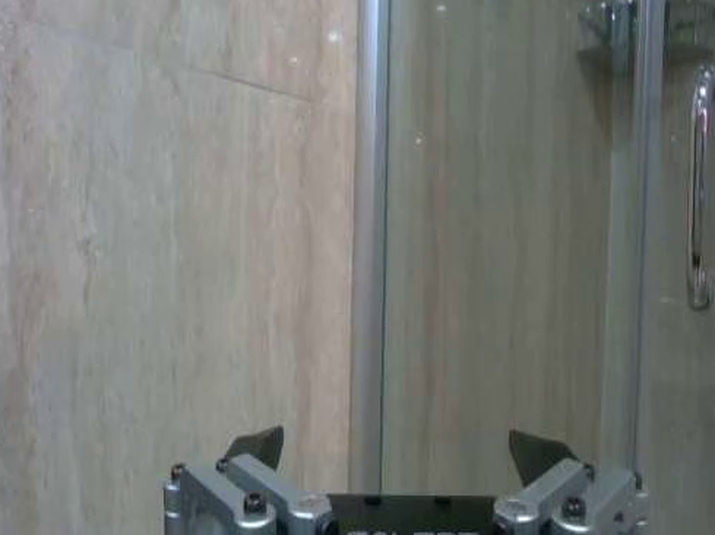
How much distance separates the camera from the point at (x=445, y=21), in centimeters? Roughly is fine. The camera is 61 centimeters from the point at (x=445, y=21).
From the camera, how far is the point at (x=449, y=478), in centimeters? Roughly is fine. That's 58 centimeters.
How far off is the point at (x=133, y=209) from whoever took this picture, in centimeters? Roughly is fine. It's about 52 centimeters away.
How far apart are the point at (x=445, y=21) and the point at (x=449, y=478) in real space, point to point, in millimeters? Estimated: 435 millimeters.
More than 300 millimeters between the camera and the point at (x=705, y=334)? yep
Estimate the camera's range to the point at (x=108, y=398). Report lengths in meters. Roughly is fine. The point at (x=108, y=398) sits about 0.51 meters away.
